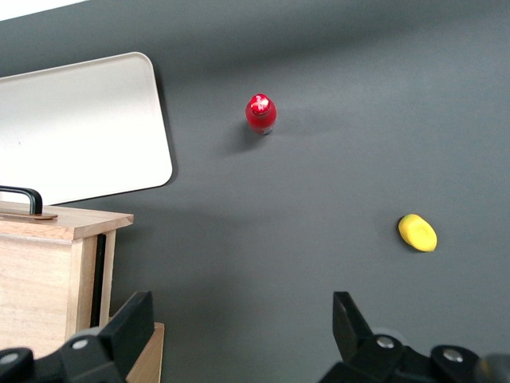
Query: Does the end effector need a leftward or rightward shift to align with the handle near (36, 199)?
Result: Left
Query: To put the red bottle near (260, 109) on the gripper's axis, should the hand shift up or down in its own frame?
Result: Up
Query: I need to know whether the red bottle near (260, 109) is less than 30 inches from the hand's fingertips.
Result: Yes
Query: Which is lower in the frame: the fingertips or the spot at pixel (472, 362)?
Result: The spot at pixel (472, 362)
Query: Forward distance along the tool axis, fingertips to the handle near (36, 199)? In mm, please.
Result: 227 millimetres
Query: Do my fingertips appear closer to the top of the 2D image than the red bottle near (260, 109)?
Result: No
